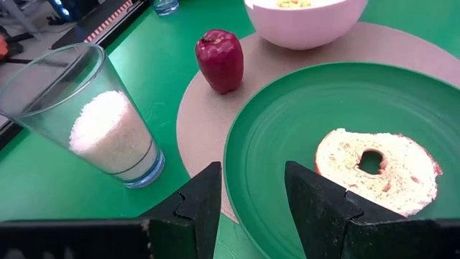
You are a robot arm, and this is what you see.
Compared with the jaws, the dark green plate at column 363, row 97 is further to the right in the image.
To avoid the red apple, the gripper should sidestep right.
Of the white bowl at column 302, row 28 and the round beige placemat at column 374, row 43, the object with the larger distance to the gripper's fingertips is the round beige placemat.
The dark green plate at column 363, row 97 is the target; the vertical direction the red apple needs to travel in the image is down.
